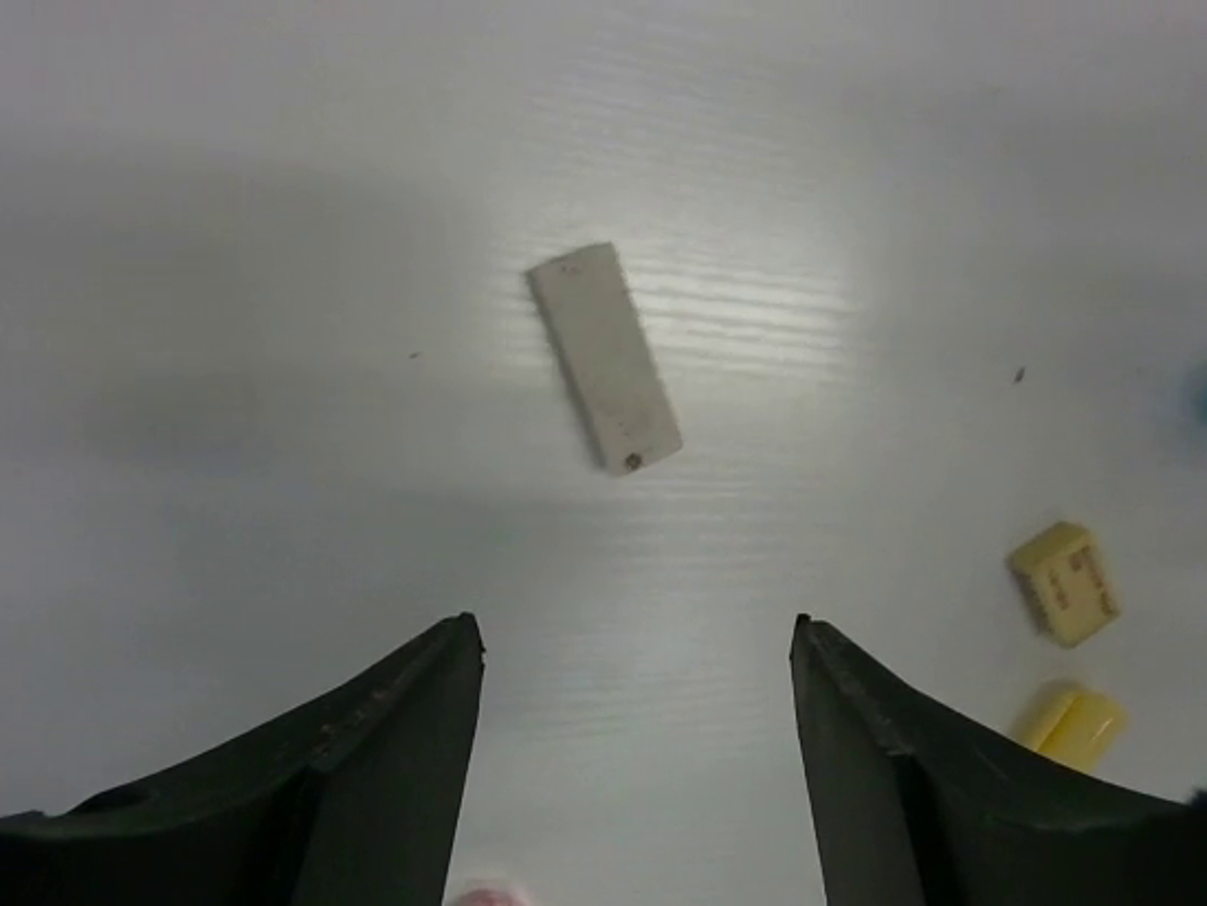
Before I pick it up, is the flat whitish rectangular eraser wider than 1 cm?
Yep.

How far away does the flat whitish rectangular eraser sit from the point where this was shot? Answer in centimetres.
21.6 cm.

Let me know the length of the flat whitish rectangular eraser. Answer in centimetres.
5.6 cm.

